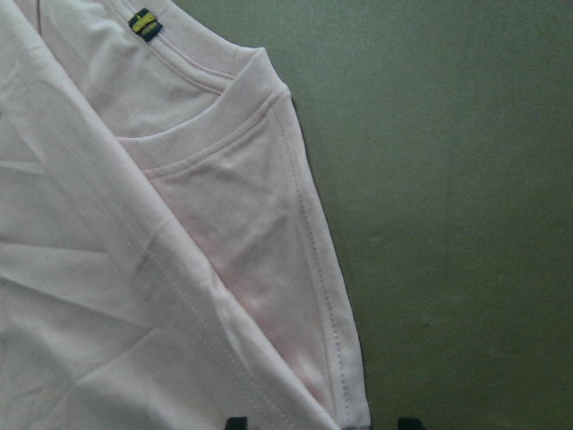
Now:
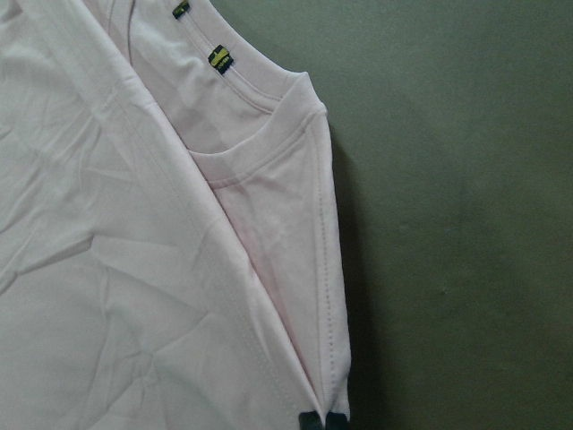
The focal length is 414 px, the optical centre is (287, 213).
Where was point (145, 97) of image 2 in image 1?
[54, 74]
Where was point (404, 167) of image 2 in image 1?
[376, 163]
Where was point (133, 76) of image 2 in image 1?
[41, 47]
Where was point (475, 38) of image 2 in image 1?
[463, 2]
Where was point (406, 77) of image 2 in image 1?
[378, 50]
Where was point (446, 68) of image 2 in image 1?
[427, 39]
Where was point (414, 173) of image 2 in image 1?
[389, 170]
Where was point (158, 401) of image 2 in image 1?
out of view
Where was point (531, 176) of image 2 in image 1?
[535, 173]
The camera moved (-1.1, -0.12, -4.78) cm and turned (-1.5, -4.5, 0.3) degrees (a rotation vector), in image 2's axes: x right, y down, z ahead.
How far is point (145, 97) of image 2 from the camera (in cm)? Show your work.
Match in image 1: (54, 74)
Lens distortion: small
Without the rotation = (54, 74) rotated by (1.5, 4.5, -0.3) degrees = (93, 69)
Parallax in x = 93 - 145 = -52 px
Pixels from centre = 93 - 287 = -194 px
Depth = (focal length * move right - pixels from centre * move ahead) / parallax = (414 * (-1.1) - (-194) * (-4.78)) / (-52) = (-455.4 - 927.32) / (-52) = -1382.72 / (-52) = 26.6 cm
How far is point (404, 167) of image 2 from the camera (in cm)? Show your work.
Match in image 1: (376, 163)
Lens distortion: small
Without the rotation = (376, 163) rotated by (1.5, 4.5, -0.3) degrees = (411, 150)
Parallax in y = 150 - 167 = -17 px
Pixels from centre = 150 - 213 = -63 px
Depth = (focal length * move down - pixels from centre * move ahead) / parallax = (414 * (-0.12) - (-63) * (-4.78)) / (-17) = (-49.68 - 301.14) / (-17) = -350.82 / (-17) = 20.6 cm
